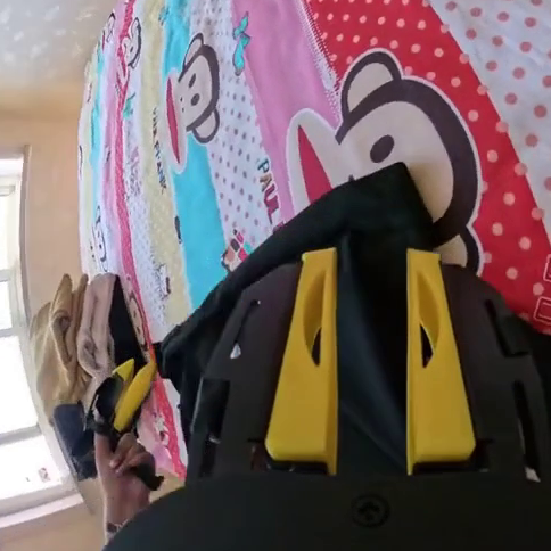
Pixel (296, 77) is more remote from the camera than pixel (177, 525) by 8.8 inches.
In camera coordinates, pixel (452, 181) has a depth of 6.9 inches.
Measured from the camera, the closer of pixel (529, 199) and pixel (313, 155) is pixel (529, 199).
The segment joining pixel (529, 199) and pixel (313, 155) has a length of 7.0 inches.
